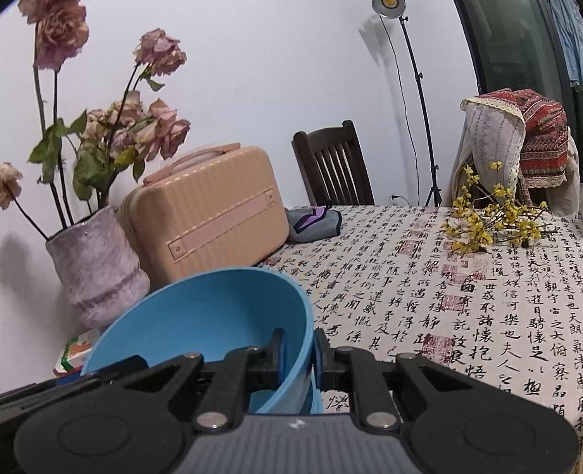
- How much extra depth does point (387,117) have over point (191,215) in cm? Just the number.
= 116.6
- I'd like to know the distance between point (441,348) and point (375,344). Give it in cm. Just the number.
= 8.3
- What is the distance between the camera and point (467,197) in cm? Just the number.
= 57.0
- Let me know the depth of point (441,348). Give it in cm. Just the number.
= 28.8
